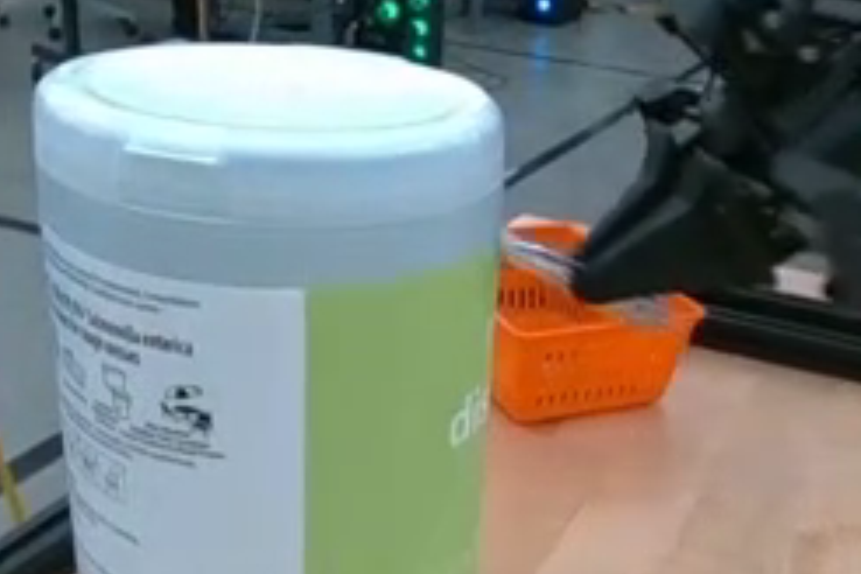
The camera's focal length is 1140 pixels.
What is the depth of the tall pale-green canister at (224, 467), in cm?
27.3
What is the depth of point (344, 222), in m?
0.232
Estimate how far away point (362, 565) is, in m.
0.273
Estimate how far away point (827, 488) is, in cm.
55.5
